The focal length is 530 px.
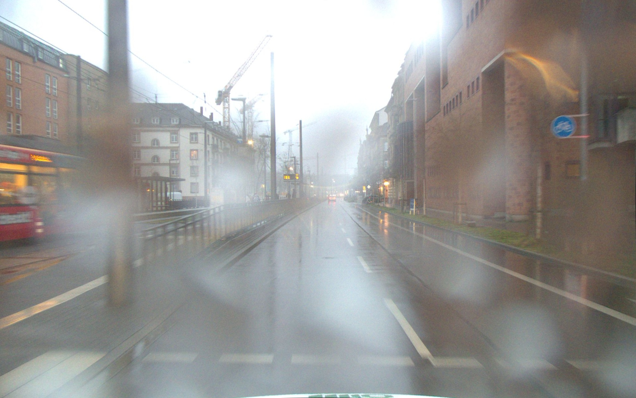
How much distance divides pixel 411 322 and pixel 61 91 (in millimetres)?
72597

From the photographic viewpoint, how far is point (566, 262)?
13186 millimetres

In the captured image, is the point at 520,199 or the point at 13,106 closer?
the point at 520,199

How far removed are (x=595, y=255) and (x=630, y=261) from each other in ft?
4.01

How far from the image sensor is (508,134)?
1111 inches

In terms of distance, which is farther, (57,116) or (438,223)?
(57,116)

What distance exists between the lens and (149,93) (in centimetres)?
756

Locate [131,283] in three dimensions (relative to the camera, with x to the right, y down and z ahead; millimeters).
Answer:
(-2649, 1158, 7387)

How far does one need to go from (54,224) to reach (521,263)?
21.4m

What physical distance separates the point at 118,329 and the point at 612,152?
98.5ft

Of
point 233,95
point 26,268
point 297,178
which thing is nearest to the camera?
point 26,268

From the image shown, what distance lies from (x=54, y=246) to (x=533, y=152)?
26347mm

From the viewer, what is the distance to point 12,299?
8133 mm

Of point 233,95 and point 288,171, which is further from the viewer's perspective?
point 288,171

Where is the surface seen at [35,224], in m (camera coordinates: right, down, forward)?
(-8.81, 0.84, 16.39)

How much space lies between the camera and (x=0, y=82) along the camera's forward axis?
56.4 m

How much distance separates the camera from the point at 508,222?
28181mm

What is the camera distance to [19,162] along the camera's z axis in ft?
53.4

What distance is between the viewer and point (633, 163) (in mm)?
29384

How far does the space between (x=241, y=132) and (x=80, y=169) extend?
6375 mm

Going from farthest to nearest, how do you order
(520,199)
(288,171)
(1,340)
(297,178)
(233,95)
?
(297,178)
(288,171)
(520,199)
(233,95)
(1,340)

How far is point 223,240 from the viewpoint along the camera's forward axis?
47.6ft

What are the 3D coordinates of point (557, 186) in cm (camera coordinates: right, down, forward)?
(1334, -51, 3040)
